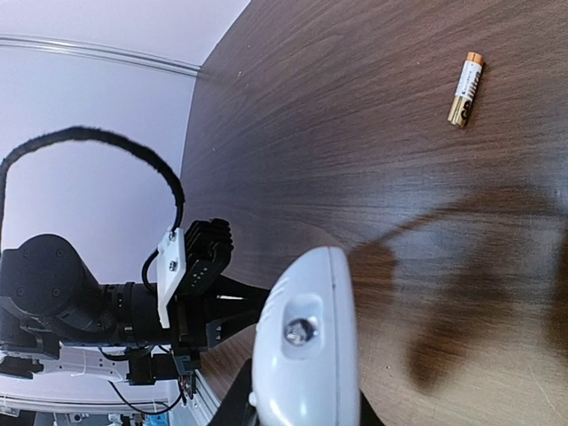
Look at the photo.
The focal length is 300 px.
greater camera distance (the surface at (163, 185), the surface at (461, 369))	the surface at (163, 185)
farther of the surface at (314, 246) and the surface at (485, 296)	the surface at (314, 246)
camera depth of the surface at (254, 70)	40.2 centimeters
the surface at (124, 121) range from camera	70.2 centimeters
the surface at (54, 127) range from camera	60.7 centimeters
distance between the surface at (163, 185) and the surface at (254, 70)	47.0 centimeters
